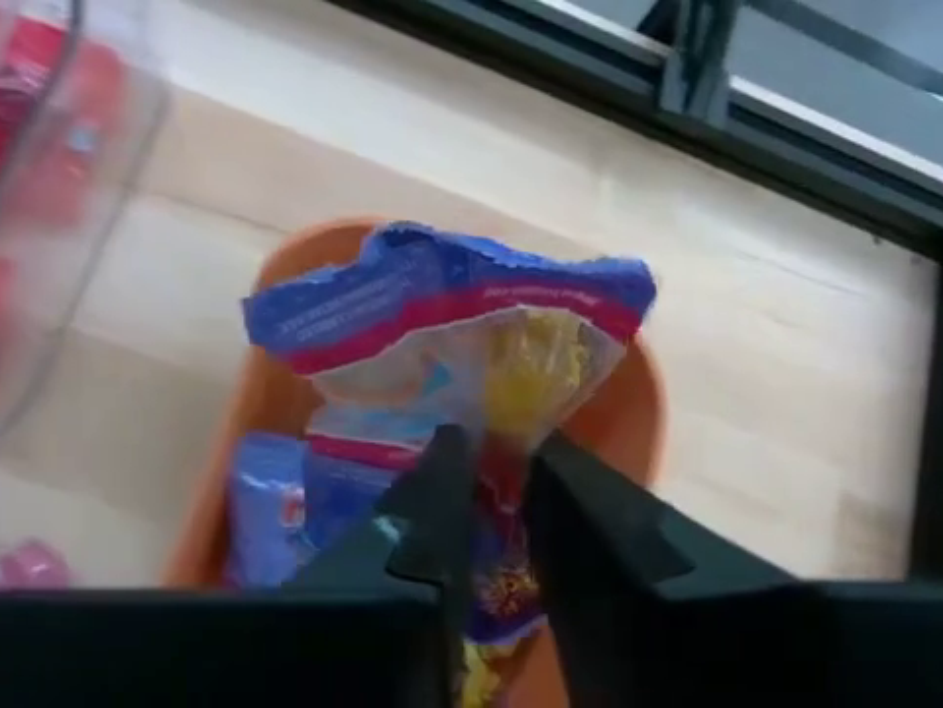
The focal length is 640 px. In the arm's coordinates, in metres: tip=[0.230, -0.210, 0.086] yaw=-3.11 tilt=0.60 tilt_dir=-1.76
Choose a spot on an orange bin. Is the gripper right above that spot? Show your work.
Orange bin: pixel (613, 425)
Where the gripper would land: (439, 477)
Error right in the picture: about 0.042 m
Error up in the picture: about 0.013 m
Picture right, in the arm's axes = (cos(yaw), sin(yaw)) = (cos(-3.11), sin(-3.11)) = (-1.000, -0.032)
Picture up, in the arm's axes = (-sin(yaw), cos(yaw)) = (0.032, -1.000)
Move = error right * picture right + error up * picture up = 0.042 * (-1.000, -0.032) + 0.013 * (0.032, -1.000) = (-0.042, -0.014) m
Target = tip + move = (0.230, -0.210) + (-0.042, -0.014) = (0.188, -0.224) m
Length of the move = sqrt((-0.042)^2 + (-0.014)^2) = 0.044 m
Lined up (within 0.02 m)? 0.044 >= 0.02, so no
